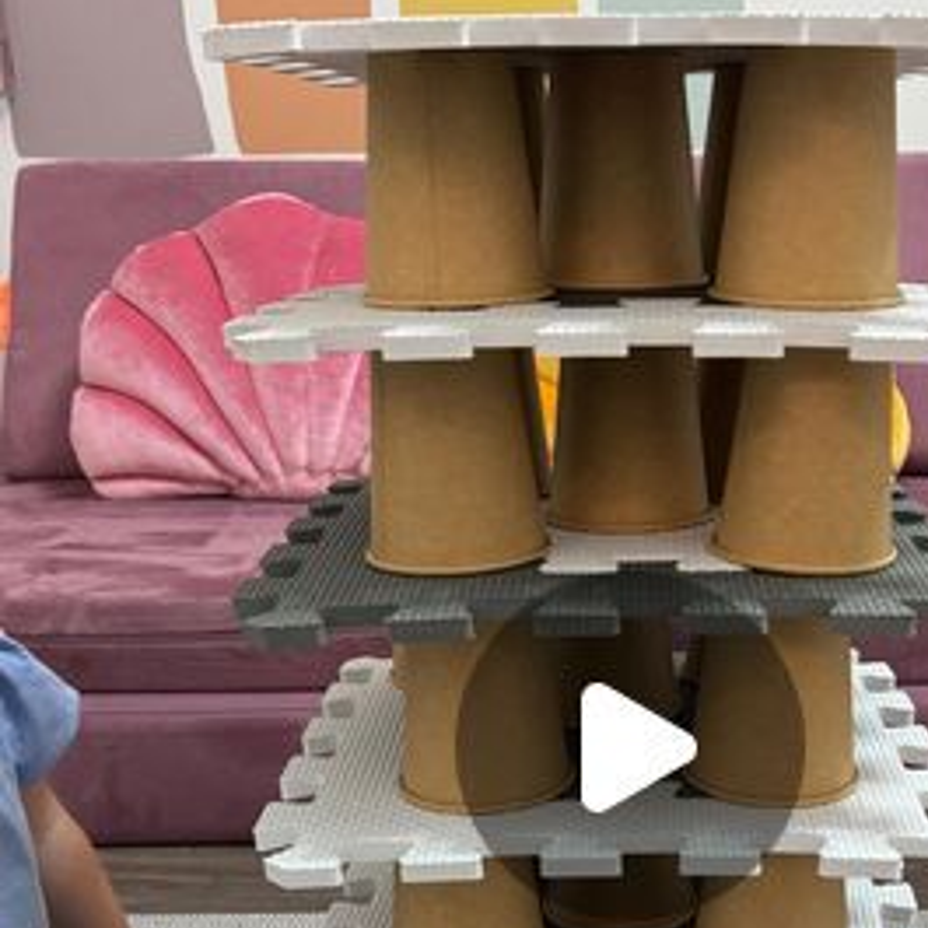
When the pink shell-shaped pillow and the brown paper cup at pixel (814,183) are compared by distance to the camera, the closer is the brown paper cup.
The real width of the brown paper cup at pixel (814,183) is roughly 6.6 centimeters.
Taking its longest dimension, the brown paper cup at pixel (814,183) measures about 10.0 centimeters.
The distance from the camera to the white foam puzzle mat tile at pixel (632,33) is 97.4 centimeters.
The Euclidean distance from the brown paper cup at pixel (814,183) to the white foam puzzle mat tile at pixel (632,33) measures 10.0 centimeters.
